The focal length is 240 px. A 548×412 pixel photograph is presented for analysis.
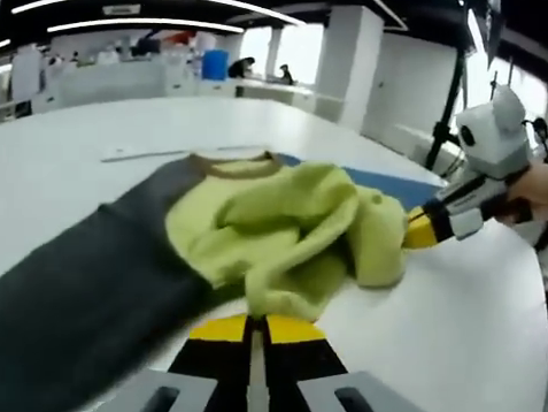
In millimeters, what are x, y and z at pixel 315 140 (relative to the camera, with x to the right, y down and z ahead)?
(92, -142, 519)

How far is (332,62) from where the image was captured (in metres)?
3.634

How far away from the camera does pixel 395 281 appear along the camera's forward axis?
0.180 m

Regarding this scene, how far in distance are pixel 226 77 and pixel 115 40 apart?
13.517ft

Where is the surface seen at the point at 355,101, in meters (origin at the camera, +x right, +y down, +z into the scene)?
(1.416, -1.772, 3.754)

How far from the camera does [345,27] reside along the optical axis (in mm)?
3205

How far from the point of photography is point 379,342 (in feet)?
0.431

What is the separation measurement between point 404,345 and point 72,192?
33.5 cm

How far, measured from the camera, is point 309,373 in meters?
0.066

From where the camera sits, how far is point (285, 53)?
491.4cm

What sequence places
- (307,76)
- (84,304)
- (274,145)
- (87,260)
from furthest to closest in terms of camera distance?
1. (307,76)
2. (274,145)
3. (87,260)
4. (84,304)

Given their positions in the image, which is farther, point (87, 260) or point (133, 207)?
point (133, 207)

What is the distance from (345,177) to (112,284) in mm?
176

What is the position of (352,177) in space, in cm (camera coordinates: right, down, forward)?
(11.6, -4.2, 34.8)

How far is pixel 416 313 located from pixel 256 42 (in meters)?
6.626

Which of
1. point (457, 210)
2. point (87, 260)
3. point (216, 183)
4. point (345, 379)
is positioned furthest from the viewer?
point (216, 183)

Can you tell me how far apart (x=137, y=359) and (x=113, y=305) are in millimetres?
35

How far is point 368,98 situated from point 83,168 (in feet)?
14.941

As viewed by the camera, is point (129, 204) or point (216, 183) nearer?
point (129, 204)

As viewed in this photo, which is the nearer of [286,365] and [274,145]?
[286,365]

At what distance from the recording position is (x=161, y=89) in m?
0.844

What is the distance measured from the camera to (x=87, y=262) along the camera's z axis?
0.129 metres

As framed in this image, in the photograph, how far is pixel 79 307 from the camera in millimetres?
100
